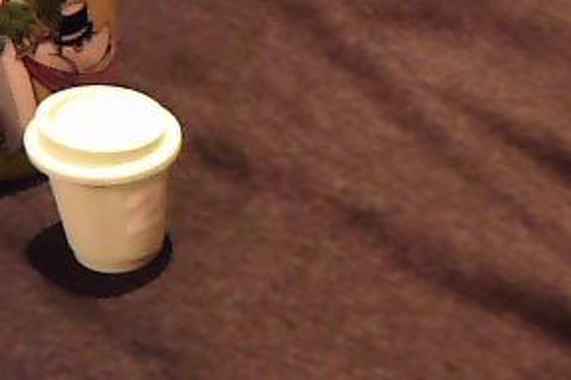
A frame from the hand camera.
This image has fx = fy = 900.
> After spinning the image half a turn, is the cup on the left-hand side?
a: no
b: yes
a: no
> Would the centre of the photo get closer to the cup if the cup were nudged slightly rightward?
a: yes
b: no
a: yes
